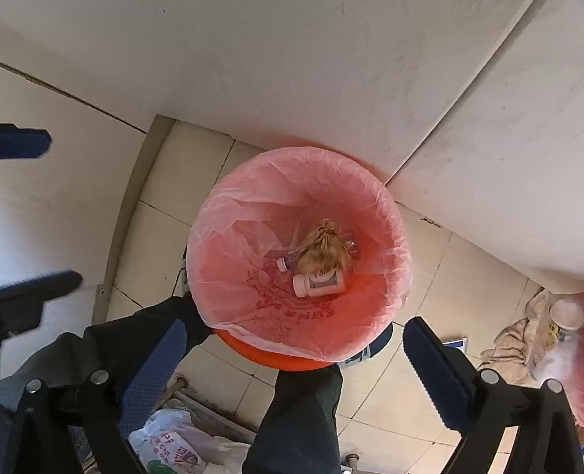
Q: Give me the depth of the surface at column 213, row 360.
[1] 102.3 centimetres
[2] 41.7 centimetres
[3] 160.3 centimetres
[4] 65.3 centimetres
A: [4] 65.3 centimetres
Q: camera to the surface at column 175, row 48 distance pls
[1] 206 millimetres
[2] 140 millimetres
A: [1] 206 millimetres
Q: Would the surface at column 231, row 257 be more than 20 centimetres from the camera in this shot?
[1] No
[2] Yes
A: [2] Yes
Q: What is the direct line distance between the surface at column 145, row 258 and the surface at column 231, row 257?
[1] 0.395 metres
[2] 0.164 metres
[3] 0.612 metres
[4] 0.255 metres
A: [1] 0.395 metres
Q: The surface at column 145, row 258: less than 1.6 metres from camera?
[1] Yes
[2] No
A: [1] Yes
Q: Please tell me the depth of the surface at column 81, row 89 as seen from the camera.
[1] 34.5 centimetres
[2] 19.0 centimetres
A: [1] 34.5 centimetres
